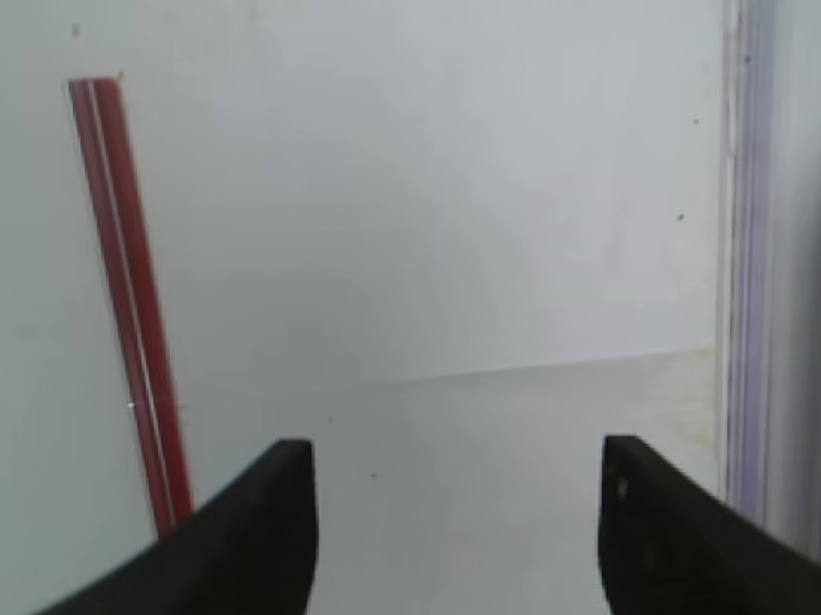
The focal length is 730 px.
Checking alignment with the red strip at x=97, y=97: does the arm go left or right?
left
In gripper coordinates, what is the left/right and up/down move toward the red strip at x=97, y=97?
left: 0.085 m / up: 0.056 m
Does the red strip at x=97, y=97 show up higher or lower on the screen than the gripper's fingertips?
higher
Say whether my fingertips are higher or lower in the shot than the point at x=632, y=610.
higher
